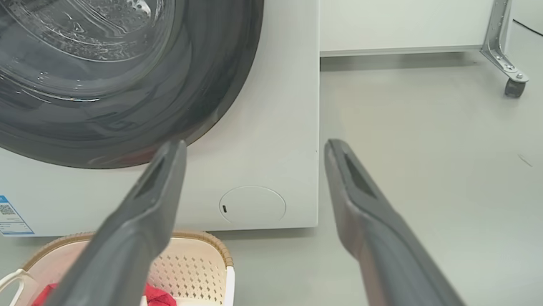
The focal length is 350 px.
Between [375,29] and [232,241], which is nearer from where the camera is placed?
[232,241]

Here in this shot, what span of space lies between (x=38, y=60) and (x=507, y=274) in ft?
2.502

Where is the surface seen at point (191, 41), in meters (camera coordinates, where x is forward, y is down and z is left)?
(0.402, -0.129, 0.092)

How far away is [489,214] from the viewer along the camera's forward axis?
0.657m

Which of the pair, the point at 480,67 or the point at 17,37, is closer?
the point at 17,37

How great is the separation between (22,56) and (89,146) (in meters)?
0.149

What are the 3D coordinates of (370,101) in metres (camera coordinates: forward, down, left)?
(1.011, -0.148, -0.282)

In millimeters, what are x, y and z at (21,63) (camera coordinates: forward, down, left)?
(459, -119, 333)

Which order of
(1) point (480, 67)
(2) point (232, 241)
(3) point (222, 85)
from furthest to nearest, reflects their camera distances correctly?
1. (1) point (480, 67)
2. (2) point (232, 241)
3. (3) point (222, 85)

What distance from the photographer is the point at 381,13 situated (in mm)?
994

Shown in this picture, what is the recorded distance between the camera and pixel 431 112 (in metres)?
0.942

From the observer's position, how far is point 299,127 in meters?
0.494

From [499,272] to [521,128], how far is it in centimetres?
44.9

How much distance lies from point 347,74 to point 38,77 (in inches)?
35.72

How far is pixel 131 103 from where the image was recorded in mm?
449

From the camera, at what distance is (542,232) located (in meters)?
0.617

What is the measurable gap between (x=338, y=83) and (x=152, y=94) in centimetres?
77.7

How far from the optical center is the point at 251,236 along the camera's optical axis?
664 mm

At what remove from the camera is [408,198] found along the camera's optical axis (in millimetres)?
706

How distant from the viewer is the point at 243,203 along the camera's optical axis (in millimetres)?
584

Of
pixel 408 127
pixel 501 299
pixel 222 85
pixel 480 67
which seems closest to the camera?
pixel 222 85

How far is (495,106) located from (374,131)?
347 mm

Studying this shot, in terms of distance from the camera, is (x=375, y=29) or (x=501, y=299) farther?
(x=375, y=29)
